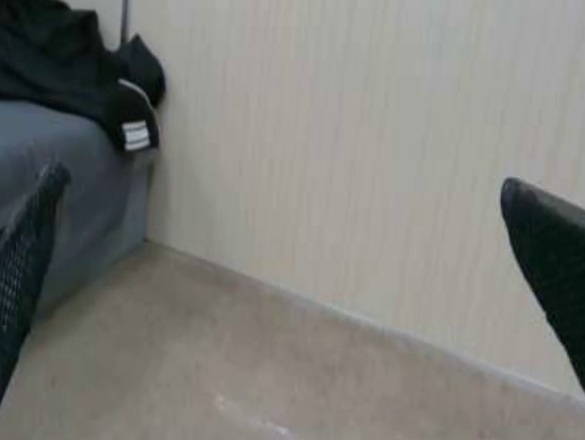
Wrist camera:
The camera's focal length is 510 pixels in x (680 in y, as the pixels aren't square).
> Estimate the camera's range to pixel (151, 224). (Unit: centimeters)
131.7 cm
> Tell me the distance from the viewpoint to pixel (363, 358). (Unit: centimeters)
108.6 cm
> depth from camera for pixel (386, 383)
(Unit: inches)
40.3 in
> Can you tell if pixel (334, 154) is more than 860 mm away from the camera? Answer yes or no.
yes
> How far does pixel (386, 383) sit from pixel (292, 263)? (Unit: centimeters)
32.0 cm
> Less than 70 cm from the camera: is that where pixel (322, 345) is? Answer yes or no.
no
